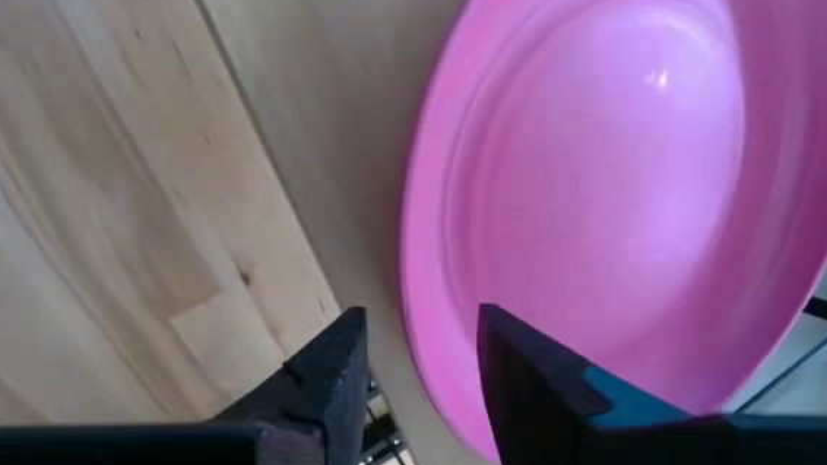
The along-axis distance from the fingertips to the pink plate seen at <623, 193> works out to 69 millimeters.
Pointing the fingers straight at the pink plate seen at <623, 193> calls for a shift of 77 millimeters right and 13 millimeters up.
